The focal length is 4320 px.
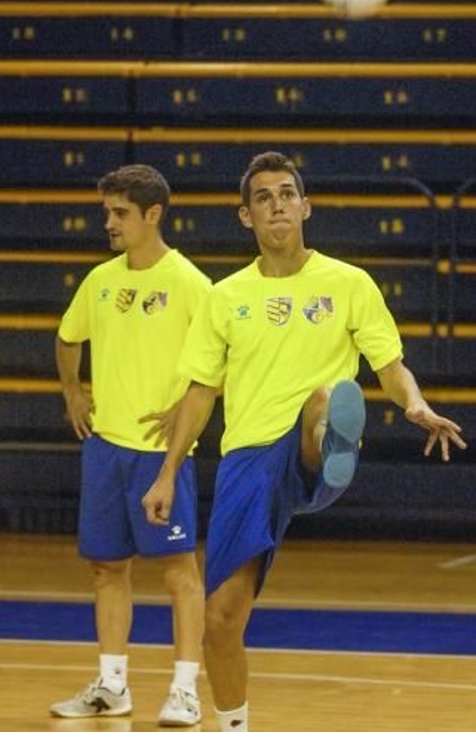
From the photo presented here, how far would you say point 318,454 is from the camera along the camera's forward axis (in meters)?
12.4

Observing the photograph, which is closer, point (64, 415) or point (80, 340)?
point (80, 340)

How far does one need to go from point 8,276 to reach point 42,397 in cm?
87

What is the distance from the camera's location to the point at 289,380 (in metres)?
12.6

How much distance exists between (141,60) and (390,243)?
6.74 ft

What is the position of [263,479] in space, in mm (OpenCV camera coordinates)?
(73, 326, 12420)

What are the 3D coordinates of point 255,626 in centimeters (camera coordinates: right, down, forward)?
(8, 115, 1902)

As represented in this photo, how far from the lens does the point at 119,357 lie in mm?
15163

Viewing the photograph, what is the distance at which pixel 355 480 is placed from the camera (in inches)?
956

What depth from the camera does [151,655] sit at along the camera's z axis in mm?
17428

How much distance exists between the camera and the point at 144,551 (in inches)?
586

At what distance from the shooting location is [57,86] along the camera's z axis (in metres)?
26.6

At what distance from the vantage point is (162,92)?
1038 inches

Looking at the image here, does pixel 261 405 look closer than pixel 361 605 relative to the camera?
Yes

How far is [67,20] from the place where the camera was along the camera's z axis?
26529mm

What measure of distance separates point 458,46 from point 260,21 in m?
1.27

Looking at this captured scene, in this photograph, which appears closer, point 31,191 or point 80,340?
point 80,340

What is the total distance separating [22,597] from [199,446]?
5033 mm

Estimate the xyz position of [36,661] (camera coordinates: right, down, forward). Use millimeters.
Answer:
(-798, 1170, 17067)

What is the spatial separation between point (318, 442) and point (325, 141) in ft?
45.5

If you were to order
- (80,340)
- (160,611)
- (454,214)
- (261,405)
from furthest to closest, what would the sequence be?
(454,214), (160,611), (80,340), (261,405)

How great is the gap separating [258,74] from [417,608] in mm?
6928

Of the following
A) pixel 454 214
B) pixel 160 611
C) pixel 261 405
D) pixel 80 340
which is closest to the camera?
pixel 261 405
